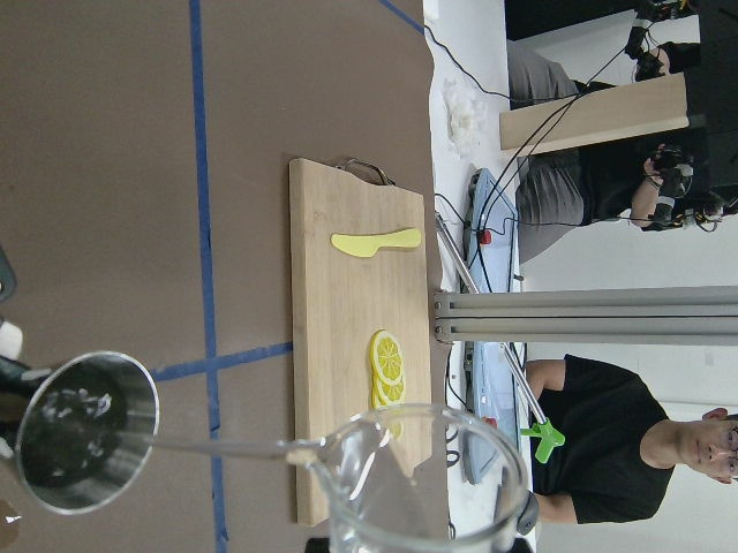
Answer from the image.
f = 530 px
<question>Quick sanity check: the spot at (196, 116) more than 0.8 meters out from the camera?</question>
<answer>No</answer>
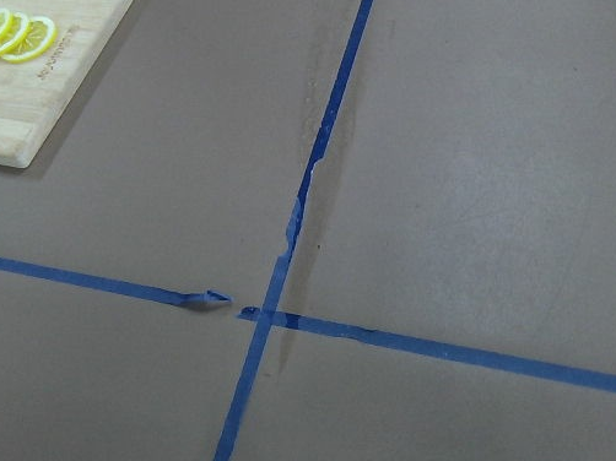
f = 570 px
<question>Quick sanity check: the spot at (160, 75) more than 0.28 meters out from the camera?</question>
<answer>Yes</answer>
